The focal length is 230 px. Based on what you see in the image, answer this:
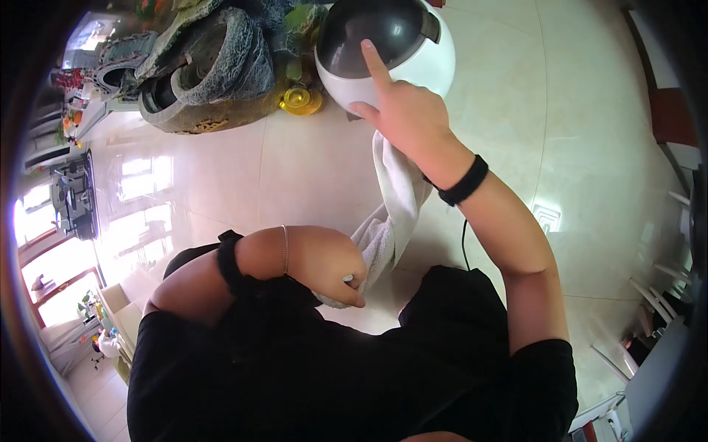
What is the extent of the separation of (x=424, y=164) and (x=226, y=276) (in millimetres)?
243

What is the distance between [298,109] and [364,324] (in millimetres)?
662

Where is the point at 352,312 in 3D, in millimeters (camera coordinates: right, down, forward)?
(-33, 287, 672)

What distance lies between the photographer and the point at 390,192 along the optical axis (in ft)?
1.218

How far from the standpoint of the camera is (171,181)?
3353 millimetres

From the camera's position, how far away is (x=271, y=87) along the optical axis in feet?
1.144

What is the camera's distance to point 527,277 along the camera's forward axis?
0.211 m

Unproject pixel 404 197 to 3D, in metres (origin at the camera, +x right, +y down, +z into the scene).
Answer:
(0.067, -0.038, 0.360)

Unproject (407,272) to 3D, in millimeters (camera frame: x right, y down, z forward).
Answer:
(129, 149, 638)

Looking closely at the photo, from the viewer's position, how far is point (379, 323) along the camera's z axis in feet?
2.242

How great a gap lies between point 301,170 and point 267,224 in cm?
22.5

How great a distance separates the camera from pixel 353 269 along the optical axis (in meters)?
0.242

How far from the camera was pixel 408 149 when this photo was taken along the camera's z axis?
9.61 inches

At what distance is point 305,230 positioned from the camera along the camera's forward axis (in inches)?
8.15

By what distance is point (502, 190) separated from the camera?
0.755 ft
